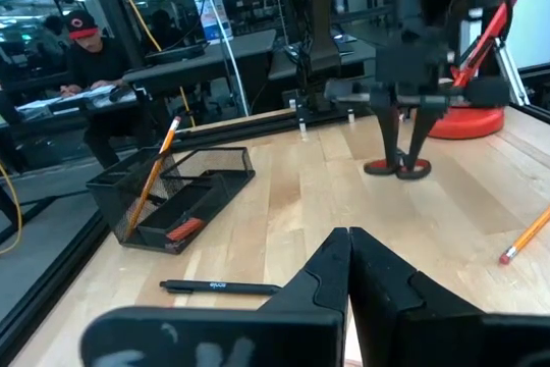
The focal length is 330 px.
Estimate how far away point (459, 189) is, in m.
0.424
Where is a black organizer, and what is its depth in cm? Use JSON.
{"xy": [200, 181], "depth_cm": 48.7}
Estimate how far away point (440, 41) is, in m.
0.292
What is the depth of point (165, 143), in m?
0.451
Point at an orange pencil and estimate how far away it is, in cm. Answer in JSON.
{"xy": [531, 232], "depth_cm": 32.8}
